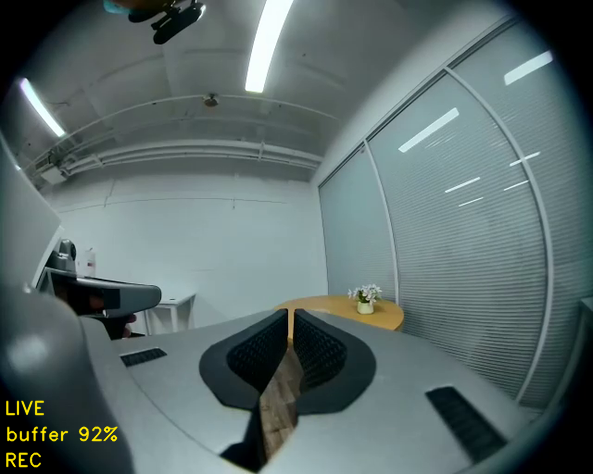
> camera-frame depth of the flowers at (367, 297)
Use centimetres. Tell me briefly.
It's about 78 centimetres away.
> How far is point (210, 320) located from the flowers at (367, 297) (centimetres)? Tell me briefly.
About 188 centimetres, straight-line.
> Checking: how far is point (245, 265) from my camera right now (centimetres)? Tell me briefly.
Depth: 184 centimetres.
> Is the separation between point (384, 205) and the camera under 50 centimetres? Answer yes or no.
No.
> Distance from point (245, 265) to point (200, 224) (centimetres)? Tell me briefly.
About 86 centimetres apart.
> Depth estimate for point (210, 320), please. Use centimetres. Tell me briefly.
Roughly 152 centimetres.
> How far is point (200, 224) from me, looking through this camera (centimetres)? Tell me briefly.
About 174 centimetres.
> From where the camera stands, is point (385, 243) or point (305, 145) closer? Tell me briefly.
Point (385, 243) is nearer.
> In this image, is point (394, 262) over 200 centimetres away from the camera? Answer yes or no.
No.
